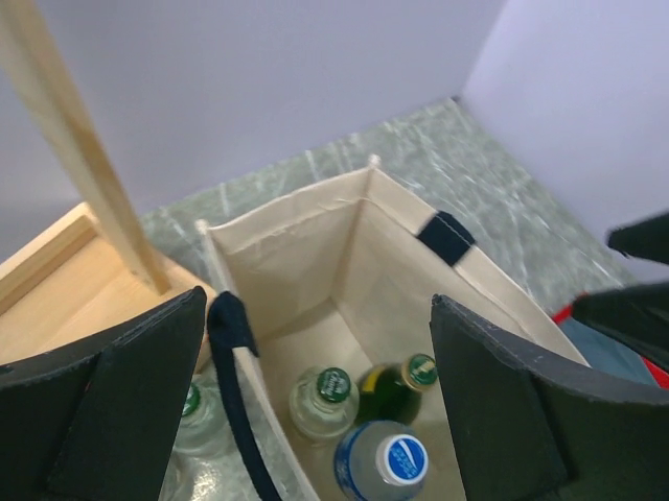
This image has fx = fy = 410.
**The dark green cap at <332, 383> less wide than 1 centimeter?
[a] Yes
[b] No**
[b]

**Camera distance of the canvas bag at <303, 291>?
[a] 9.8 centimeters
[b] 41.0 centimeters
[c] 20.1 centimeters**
[b]

